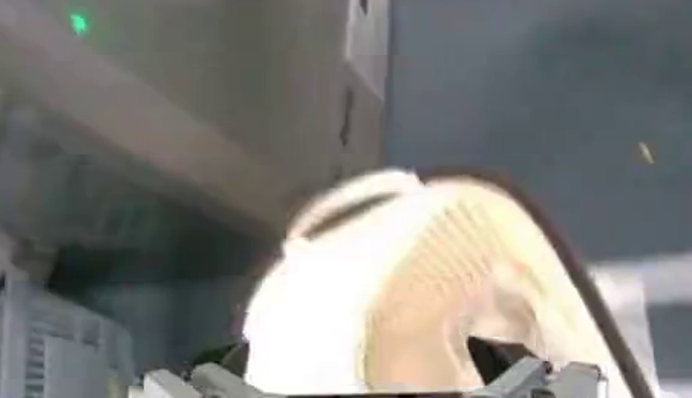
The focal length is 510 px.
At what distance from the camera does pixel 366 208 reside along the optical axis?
530 millimetres

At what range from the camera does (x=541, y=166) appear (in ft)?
2.32

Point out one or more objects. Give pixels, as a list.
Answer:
- cream basket [432, 280]

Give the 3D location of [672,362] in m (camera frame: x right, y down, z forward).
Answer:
(0.350, 0.175, 0.530)

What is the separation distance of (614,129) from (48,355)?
3.223 feet

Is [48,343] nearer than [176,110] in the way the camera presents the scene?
No

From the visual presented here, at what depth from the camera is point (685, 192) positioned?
1.939 feet

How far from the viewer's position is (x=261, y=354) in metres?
0.56

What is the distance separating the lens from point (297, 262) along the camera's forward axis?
1.849 ft

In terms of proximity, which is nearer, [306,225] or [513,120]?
[306,225]

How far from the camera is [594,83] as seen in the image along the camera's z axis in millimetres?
712

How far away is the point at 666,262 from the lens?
22.46 inches

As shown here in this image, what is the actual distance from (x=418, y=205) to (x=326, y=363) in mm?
257

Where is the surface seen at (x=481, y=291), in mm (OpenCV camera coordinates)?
(176, 121, 650)

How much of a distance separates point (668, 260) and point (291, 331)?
44.1 centimetres

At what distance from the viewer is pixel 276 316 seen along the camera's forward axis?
0.57 meters
